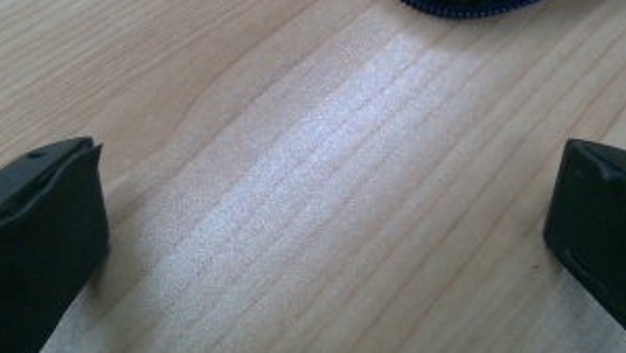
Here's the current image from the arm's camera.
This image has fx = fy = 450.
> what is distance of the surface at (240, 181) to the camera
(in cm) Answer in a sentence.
The surface at (240, 181) appears at a camera distance of 10.2 cm.
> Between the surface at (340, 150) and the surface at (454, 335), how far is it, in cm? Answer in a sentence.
The distance from the surface at (454, 335) to the surface at (340, 150) is 4.6 cm.
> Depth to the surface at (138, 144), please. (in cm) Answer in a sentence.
In this image, the depth of the surface at (138, 144) is roughly 10.4 cm.
